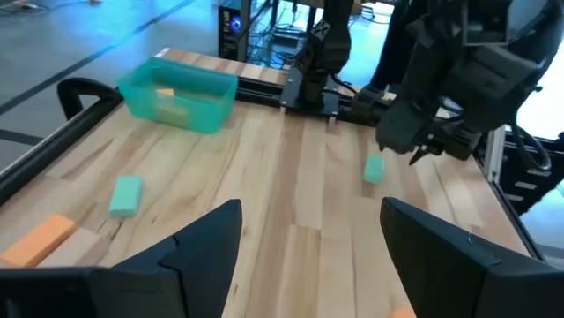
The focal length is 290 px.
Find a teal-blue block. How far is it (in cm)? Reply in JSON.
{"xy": [126, 197], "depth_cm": 37.5}
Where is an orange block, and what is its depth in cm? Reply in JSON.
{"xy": [24, 255], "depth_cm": 28.6}
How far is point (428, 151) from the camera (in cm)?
41.7
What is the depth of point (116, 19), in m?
3.042
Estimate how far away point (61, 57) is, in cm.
230.1
